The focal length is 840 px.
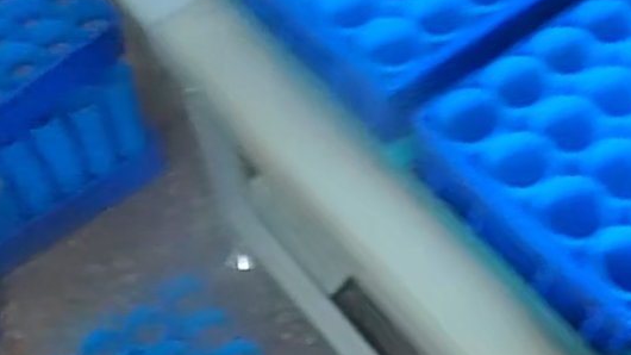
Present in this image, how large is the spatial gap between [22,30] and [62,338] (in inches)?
19.62

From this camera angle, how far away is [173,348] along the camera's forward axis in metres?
1.163

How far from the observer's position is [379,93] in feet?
2.686

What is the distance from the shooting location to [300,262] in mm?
1235

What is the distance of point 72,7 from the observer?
141.9 centimetres

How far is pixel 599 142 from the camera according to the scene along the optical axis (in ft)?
2.414

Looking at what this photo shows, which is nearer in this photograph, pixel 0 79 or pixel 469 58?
pixel 469 58

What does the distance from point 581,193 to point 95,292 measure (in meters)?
1.022

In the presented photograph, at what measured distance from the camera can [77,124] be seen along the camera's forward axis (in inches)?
58.38

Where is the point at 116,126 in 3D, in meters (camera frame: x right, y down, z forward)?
(-0.364, -0.094, 1.571)

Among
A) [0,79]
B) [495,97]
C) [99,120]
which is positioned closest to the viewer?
[495,97]

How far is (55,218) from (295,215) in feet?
1.865

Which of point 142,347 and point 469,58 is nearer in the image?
point 469,58

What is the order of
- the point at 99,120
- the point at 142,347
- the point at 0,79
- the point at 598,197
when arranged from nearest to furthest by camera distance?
1. the point at 598,197
2. the point at 142,347
3. the point at 0,79
4. the point at 99,120

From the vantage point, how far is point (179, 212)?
153.7cm

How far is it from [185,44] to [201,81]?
59mm

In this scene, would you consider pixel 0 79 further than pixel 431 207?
Yes

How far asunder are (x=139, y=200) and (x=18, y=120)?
27.3 cm

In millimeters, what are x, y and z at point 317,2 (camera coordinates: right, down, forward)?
(3, -185, 888)

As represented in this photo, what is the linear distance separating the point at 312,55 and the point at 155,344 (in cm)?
48.1

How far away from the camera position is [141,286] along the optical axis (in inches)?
59.00

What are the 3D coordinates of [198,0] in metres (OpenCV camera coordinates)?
(-0.142, -0.217, 1.036)

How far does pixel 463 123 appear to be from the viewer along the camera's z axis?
76.6 cm
